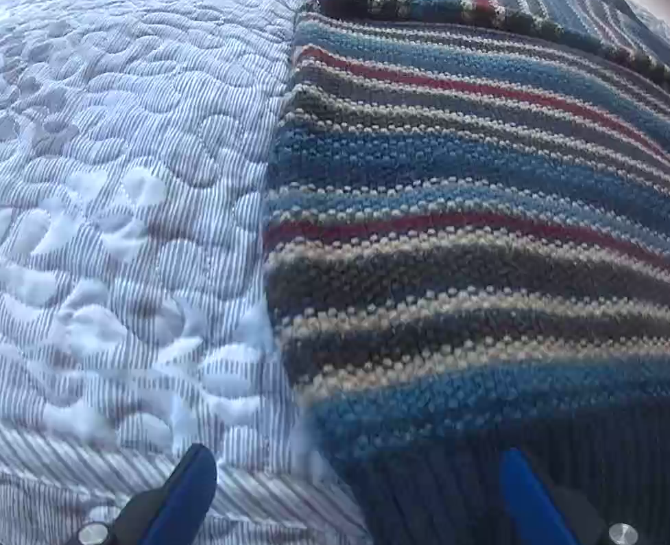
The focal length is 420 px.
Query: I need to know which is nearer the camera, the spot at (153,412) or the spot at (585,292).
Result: the spot at (153,412)
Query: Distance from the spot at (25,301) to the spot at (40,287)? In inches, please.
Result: roughly 0.3 in
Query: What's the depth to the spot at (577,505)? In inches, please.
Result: roughly 2.8 in
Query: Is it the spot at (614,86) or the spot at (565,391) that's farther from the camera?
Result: the spot at (614,86)
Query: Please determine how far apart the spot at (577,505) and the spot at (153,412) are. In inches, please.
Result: roughly 4.9 in
